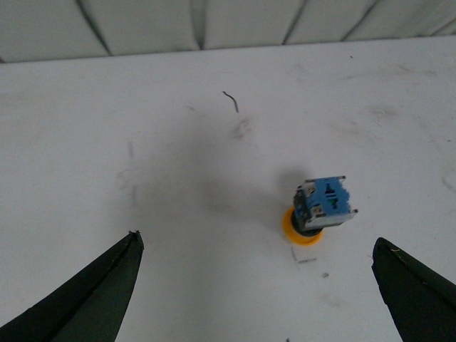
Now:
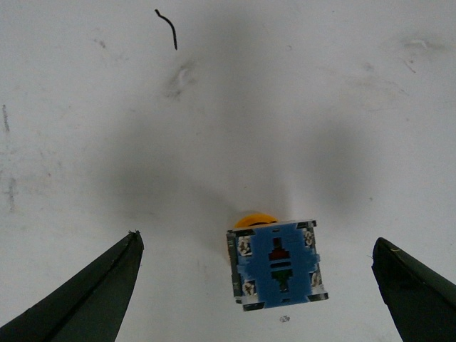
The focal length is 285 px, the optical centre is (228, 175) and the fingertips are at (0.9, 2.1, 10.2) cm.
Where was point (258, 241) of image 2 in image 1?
[318, 185]
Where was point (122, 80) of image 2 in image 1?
[204, 129]
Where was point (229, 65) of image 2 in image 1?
[271, 121]
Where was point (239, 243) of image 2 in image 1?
[307, 188]
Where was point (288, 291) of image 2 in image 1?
[336, 207]
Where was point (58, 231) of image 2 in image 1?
[166, 218]
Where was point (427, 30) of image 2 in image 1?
[384, 104]
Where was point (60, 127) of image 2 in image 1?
[166, 155]
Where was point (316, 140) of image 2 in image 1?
[329, 162]
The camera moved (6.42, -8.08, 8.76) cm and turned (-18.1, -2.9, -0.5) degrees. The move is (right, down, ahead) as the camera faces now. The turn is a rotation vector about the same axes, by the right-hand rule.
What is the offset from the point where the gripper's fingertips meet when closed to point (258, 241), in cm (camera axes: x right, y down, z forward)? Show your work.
Same point in image 1: (318, 185)
Lens distortion: small
With the camera's turn undone = (318, 185) rotated by (18.1, 2.9, 0.5) degrees = (339, 93)
Disparity in y = 93 - 241 = -148 px
Pixels from centre = 93 - 175 = -82 px
Depth = (focal length * move down - pixels from centre * move ahead) / disparity = (285 * (-8.08) - (-82) * 8.76) / (-148) = (-2302.8 - (-718.32)) / (-148) = -1584.48 / (-148) = 10.7 cm
Right of the camera = (x - centre x) * depth / focal length = (258 - 228) * 10.7 / 285 = 1.1 cm
Down from the camera = (y - centre y) * depth / focal length = (241 - 175) * 10.7 / 285 = 2.5 cm
From the fingertips = (right, down, depth) - fingertips = (1.1, 2.5, 10.7) - (0.9, 2.1, 10.2) = (0.2, 0.4, 0.5) cm
Between the fingers? yes
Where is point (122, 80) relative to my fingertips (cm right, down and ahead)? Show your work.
Same point in image 1: (204, 129)
Lens distortion: small
With the camera's turn undone = (204, 129) rotated by (18.1, 2.9, 0.5) degrees = (218, 28)
Disparity in x = 218 - 122 = 96 px
Pixels from centre = 218 - 228 = -10 px
Depth = (focal length * move right - pixels from centre * move ahead) / disparity = (285 * 6.42 - (-10) * 8.76) / 96 = (1829.7 - (-87.6)) / 96 = 1917.3 / 96 = 20.0 cm
Right of the camera = (x - centre x) * depth / focal length = (122 - 228) * 20.0 / 285 = -7.4 cm
Down from the camera = (y - centre y) * depth / focal length = (80 - 175) * 20.0 / 285 = -6.7 cm
From the fingertips = (right, down, depth) - fingertips = (-7.4, -6.7, 20.0) - (0.9, 2.1, 10.2) = (-8.3, -8.8, 9.8) cm
Between the fingers? no
